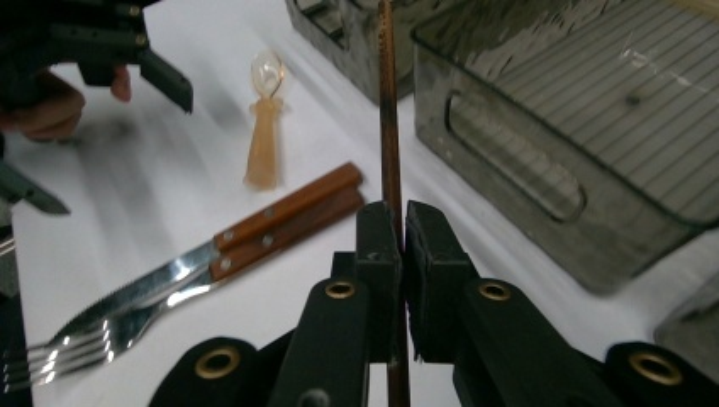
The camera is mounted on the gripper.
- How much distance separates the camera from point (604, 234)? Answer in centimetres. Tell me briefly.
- In this image, the depth of point (604, 234) is roughly 15.2 centimetres.
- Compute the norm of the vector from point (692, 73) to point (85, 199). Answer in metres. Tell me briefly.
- The real-world distance between point (692, 73) and point (85, 199) is approximately 0.435 metres.
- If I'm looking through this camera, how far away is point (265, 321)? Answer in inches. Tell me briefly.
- The estimated depth of point (265, 321) from the camera is 7.8 inches.
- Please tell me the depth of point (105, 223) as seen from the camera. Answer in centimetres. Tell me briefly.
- Looking through the camera, point (105, 223) is about 25.1 centimetres away.
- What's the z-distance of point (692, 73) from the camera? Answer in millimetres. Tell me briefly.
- The depth of point (692, 73) is 250 millimetres.
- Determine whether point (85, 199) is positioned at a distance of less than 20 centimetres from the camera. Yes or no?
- No.
